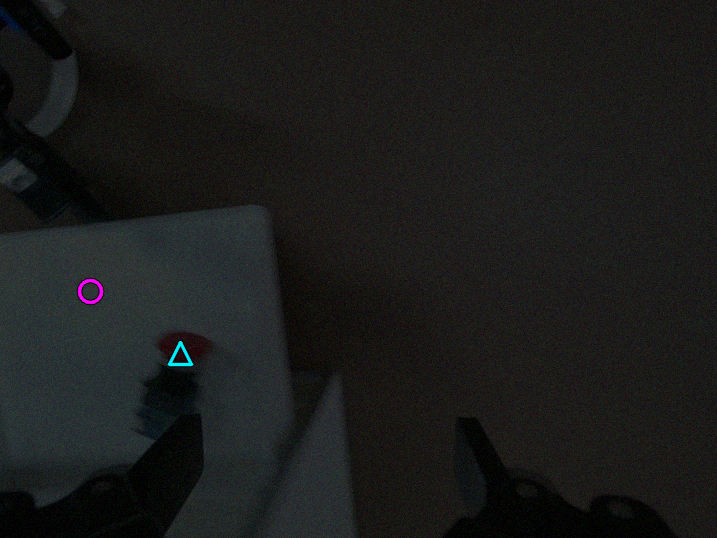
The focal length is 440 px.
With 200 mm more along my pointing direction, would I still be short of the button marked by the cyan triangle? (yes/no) no
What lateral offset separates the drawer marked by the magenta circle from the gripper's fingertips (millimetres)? left: 209 mm
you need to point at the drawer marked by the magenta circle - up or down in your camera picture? up
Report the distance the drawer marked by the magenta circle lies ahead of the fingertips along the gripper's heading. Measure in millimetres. 194 mm
